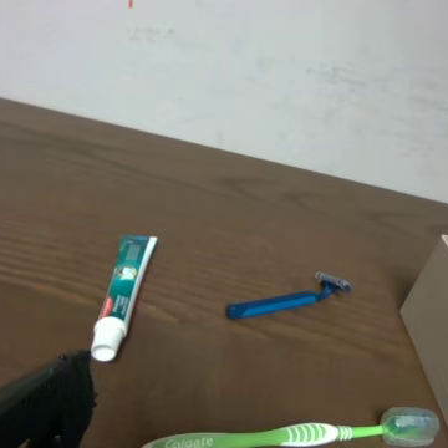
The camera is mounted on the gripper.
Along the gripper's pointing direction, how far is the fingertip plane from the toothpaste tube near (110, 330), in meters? Around 0.14 m
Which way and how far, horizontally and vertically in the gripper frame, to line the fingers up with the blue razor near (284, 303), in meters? 0.01 m to the right, 0.14 m down
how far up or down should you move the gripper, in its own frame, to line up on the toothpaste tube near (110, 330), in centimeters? 11 cm down
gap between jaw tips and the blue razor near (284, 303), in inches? Around 10 in
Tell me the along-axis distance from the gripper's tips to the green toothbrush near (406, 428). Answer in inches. Around 4 in
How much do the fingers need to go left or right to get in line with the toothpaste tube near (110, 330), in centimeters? 11 cm to the left
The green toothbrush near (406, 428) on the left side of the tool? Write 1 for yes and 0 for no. 0
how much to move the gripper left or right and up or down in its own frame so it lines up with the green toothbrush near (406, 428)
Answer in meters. 0.09 m to the right, 0.17 m down
